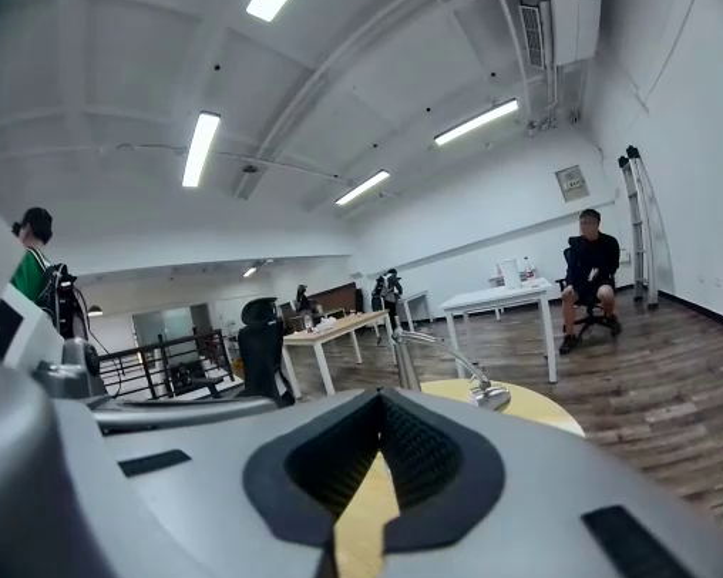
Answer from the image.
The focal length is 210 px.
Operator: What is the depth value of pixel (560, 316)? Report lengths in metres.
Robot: 2.3 m
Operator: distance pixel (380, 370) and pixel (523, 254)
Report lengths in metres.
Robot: 3.2 m
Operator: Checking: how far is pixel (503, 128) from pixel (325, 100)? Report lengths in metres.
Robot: 3.0 m
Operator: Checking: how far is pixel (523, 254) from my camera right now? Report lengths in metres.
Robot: 3.2 m
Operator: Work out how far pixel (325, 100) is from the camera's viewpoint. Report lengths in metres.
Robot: 2.0 m
